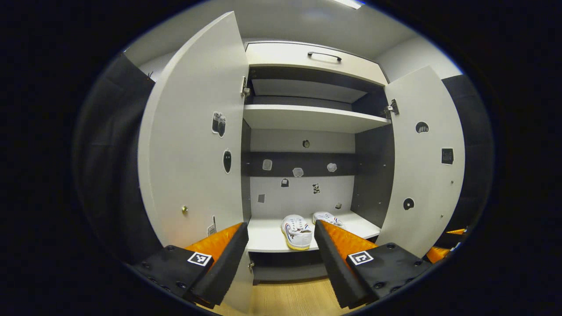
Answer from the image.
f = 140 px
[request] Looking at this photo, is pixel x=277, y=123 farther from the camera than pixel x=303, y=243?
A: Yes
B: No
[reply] A
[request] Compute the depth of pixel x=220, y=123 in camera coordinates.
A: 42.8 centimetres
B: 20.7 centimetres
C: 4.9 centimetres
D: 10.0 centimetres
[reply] B
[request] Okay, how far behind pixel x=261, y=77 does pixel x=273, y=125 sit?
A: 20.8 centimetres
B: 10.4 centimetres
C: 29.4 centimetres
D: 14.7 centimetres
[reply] D
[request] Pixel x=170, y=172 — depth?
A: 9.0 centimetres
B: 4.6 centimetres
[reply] A
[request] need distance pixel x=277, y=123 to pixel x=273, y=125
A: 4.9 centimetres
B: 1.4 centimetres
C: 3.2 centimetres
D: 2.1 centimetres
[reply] A
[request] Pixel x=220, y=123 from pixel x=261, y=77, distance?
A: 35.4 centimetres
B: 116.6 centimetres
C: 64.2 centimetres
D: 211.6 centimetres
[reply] A
